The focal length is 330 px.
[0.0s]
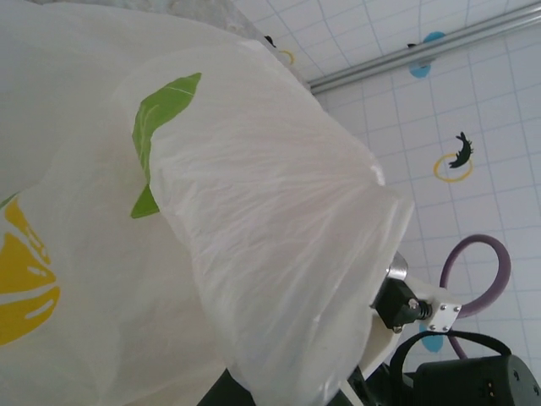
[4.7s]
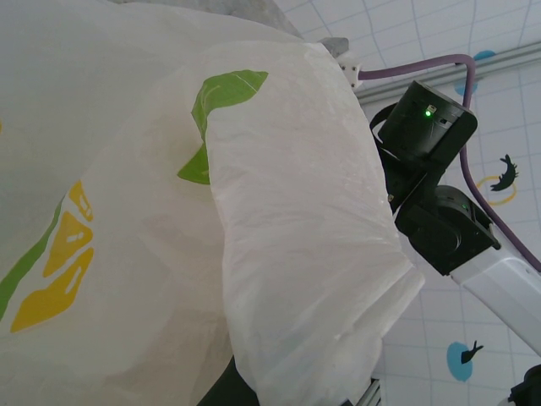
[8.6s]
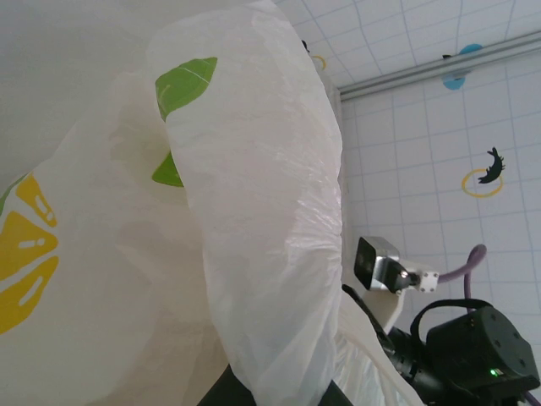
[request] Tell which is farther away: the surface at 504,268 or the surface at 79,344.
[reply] the surface at 504,268
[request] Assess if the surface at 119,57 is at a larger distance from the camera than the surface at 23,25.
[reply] yes
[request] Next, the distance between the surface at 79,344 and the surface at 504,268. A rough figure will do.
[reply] 82 centimetres
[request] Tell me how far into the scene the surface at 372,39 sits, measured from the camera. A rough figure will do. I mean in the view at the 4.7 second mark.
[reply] 67 centimetres
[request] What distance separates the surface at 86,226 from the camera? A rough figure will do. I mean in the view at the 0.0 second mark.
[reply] 23 centimetres
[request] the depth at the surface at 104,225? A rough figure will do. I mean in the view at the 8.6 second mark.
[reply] 22 centimetres
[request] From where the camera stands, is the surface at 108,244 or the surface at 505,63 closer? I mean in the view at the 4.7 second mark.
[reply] the surface at 108,244
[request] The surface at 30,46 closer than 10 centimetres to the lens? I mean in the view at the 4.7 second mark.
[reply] no
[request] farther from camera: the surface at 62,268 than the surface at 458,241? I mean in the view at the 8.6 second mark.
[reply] no
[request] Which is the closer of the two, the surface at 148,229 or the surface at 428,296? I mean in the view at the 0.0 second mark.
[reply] the surface at 428,296
